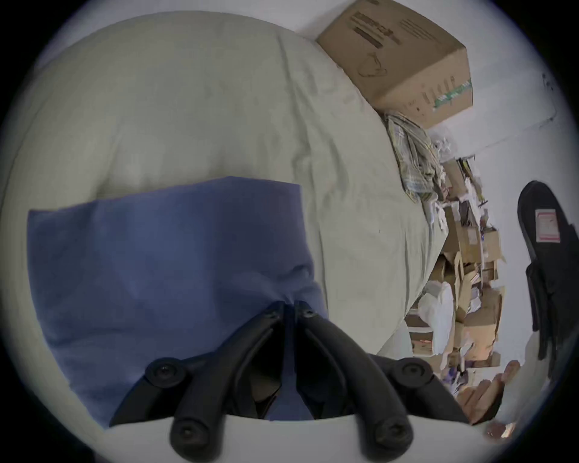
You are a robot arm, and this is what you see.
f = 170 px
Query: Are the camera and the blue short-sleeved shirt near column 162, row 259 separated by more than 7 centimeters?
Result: Yep
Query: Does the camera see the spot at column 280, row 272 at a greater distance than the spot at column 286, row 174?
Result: Nope
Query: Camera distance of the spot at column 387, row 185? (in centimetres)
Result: 31.7 centimeters
